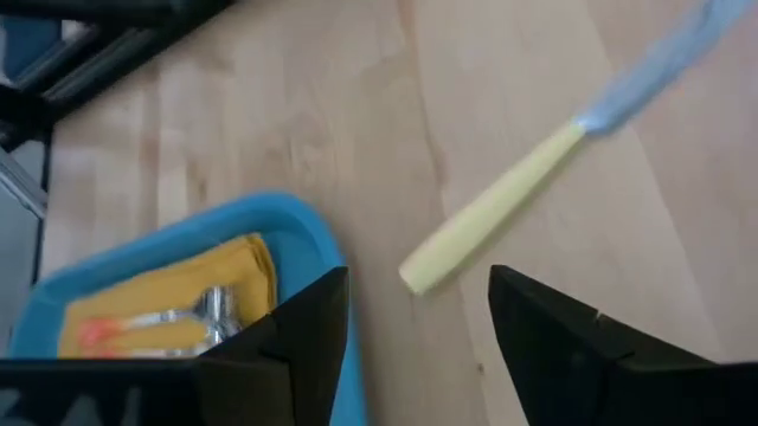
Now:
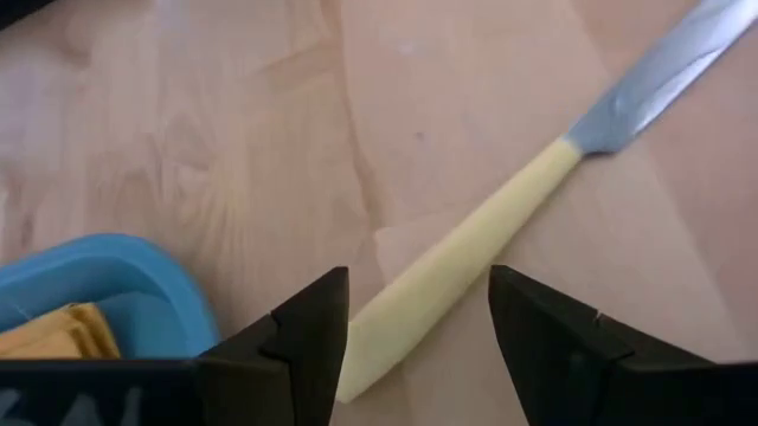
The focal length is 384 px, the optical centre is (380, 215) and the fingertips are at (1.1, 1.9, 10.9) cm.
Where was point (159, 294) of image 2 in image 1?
[302, 231]
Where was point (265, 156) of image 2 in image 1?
[364, 140]
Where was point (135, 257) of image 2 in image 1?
[289, 206]
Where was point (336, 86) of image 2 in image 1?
[414, 87]
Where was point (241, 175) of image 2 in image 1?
[347, 153]
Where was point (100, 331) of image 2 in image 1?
[261, 255]
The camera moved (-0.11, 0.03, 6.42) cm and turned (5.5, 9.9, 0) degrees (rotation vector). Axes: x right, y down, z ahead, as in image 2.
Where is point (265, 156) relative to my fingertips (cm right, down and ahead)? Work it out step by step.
Same point in image 1: (364, 140)
Lens distortion: small
Corrected for the turn = (364, 140) rotated by (-5.5, -9.9, 0) degrees = (297, 177)
Shift in x = 297 - 265 = 32 px
Pixels from centre = 297 - 380 = -83 px
Depth = (focal length * move right - pixels from centre * move ahead) / shift = (384 * (-0.11) - (-83) * 6.42) / 32 = (-42.24 - (-532.86)) / 32 = 490.62 / 32 = 15.3 cm
Right of the camera = (x - centre x) * depth / focal length = (265 - 380) * 15.3 / 384 = -4.6 cm
Down from the camera = (y - centre y) * depth / focal length = (156 - 215) * 15.3 / 384 = -2.4 cm
From the fingertips = (right, down, depth) - fingertips = (-4.6, -2.4, 15.3) - (1.1, 1.9, 10.9) = (-5.7, -4.3, 4.4) cm
Would closing now pinch that exact spot? no
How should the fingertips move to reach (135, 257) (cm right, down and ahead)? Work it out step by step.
Same point in image 1: (289, 206)
Lens distortion: small
Corrected for the turn = (289, 206) rotated by (-5.5, -9.9, 0) degrees = (215, 244)
Shift in x = 215 - 135 = 80 px
Pixels from centre = 215 - 380 = -165 px
Depth = (focal length * move right - pixels from centre * move ahead) / shift = (384 * (-0.11) - (-165) * 6.42) / 80 = (-42.24 - (-1059.3)) / 80 = 1017.06 / 80 = 12.7 cm
Right of the camera = (x - centre x) * depth / focal length = (135 - 380) * 12.7 / 384 = -8.1 cm
Down from the camera = (y - centre y) * depth / focal length = (257 - 215) * 12.7 / 384 = 1.4 cm
From the fingertips = (right, down, depth) - fingertips = (-8.1, 1.4, 12.7) - (1.1, 1.9, 10.9) = (-9.2, -0.5, 1.8) cm
Would closing now pinch that exact spot? no
